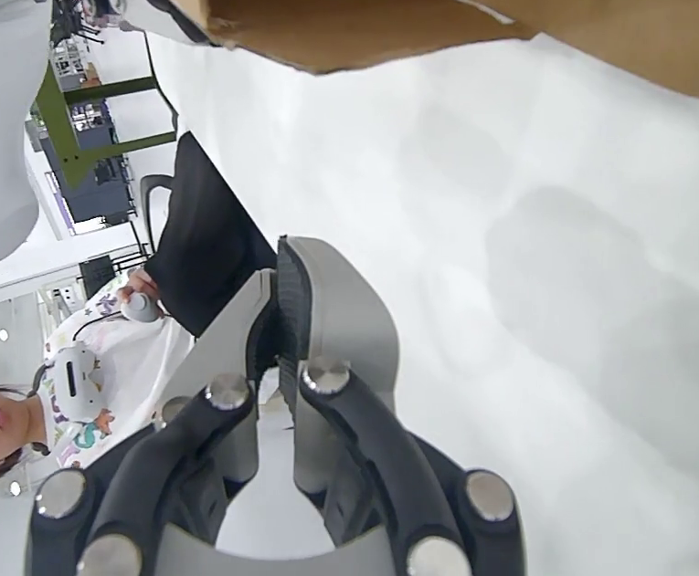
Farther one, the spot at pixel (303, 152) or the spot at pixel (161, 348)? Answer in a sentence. I think the spot at pixel (161, 348).
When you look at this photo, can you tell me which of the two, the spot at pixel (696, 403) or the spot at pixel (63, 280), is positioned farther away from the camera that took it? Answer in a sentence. The more distant is the spot at pixel (63, 280).
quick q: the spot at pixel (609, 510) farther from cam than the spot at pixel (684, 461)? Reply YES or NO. YES
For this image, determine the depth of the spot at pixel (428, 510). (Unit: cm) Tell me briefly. Approximately 6.7cm.
